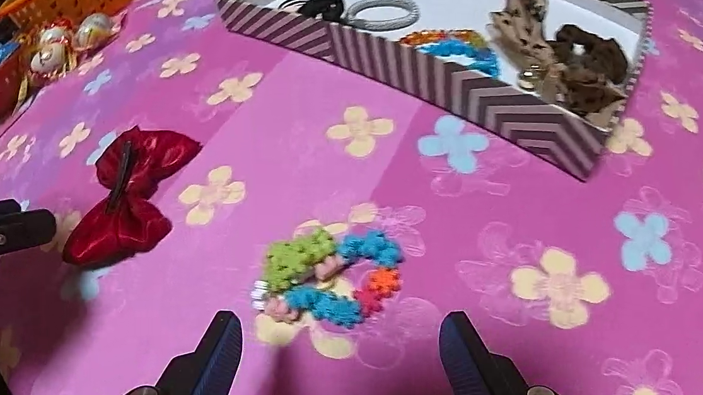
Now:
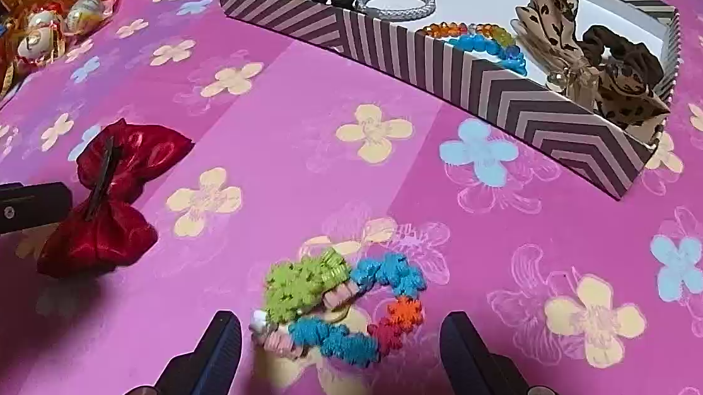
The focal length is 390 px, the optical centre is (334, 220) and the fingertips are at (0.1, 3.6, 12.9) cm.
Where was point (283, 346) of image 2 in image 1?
[280, 309]
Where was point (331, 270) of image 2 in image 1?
[320, 244]
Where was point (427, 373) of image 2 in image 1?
[405, 332]
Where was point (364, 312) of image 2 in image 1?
[350, 281]
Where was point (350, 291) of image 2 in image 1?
[337, 263]
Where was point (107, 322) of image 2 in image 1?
[126, 301]
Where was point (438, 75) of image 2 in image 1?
[416, 78]
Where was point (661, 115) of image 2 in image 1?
[617, 102]
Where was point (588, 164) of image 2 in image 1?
[552, 150]
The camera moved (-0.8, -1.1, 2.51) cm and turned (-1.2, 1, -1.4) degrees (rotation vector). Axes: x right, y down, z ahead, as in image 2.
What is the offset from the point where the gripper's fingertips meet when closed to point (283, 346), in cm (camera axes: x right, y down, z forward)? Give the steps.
In image 1: (280, 309)
Lens distortion: small
Corrected for the turn = (280, 309) rotated by (1.2, -1, 1.4) degrees = (271, 299)
Parallax in y = 299 - 346 = -47 px
Pixels from centre = 299 - 220 = 79 px
Depth = (focal length × move down - pixels from centre × move ahead) / parallax = (390 × (-1.1) - 79 × 2.51) / (-47) = (-429 - 198.29) / (-47) = -627.29 / (-47) = 13.3 cm
Right of the camera ≈ -1.8 cm
Down from the camera ≈ 4.5 cm
Offset = (right, down, depth) - fingertips = (-1.8, 4.5, 13.3) - (0.1, 3.6, 12.9) = (-1.9, 0.9, 0.4) cm
If I closed now, would that point be between the fingertips? yes
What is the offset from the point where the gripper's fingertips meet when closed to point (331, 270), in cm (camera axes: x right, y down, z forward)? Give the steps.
In image 1: (320, 244)
Lens distortion: small
Corrected for the turn = (320, 244) rotated by (1.2, -1, 1.4) degrees = (313, 235)
Parallax in y = 235 - 270 = -35 px
Pixels from centre = 235 - 220 = 15 px
Depth = (focal length × move down - pixels from centre × move ahead) / parallax = (390 × (-1.1) - 15 × 2.51) / (-35) = (-429 - 37.65) / (-35) = -466.65 / (-35) = 13.3 cm
Right of the camera = (x - centre x) × depth / focal length = (331 - 334) × 13.3 / 390 = -0.1 cm
Down from the camera = (y - centre y) × depth / focal length = (270 - 220) × 13.3 / 390 = 1.7 cm
Offset = (right, down, depth) - fingertips = (-0.1, 1.7, 13.3) - (0.1, 3.6, 12.9) = (-0.2, -1.9, 0.4) cm
If I closed now, would that point be between the fingertips? maybe
